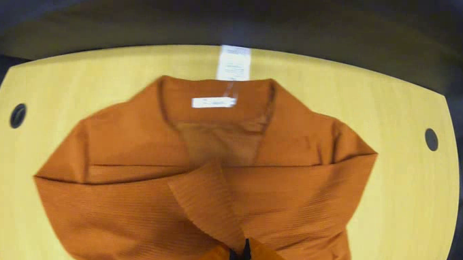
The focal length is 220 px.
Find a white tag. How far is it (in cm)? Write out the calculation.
Location: (224, 101)
Endpoints: (192, 102), (235, 101)
Apparent size = sqrt((235 - 192)**2 + (102 - 101)**2) = 43 px
True size ~ 5.7 cm
Depth = focal length * true size / apparent size = 220 * 5.7 / 43 = 29.2 cm
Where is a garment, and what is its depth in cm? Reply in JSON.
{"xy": [139, 212], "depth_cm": 23.4}
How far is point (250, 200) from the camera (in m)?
0.25
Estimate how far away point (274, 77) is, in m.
0.29
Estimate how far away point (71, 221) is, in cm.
22.0
